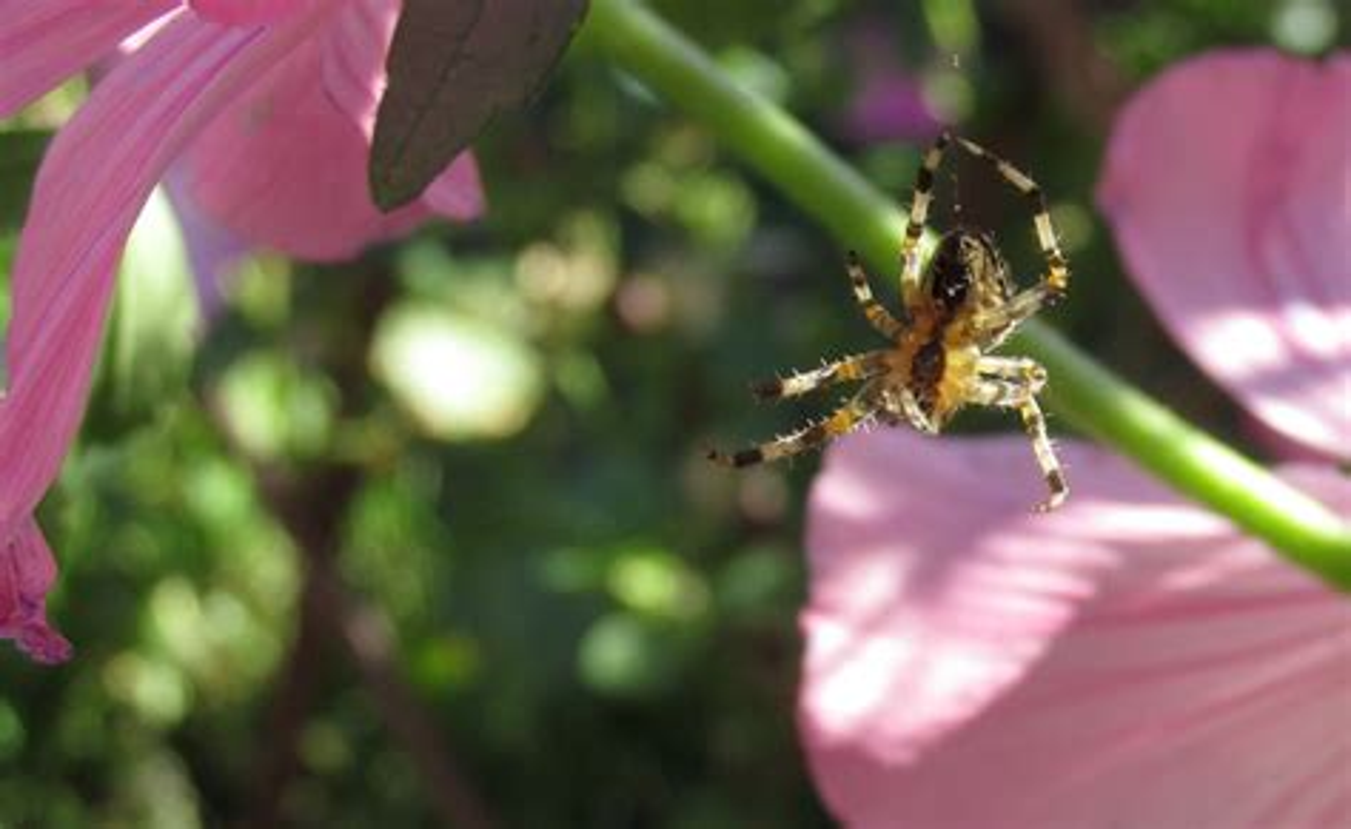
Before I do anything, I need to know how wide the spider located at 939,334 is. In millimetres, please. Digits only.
19
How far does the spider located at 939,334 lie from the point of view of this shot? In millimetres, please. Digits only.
229
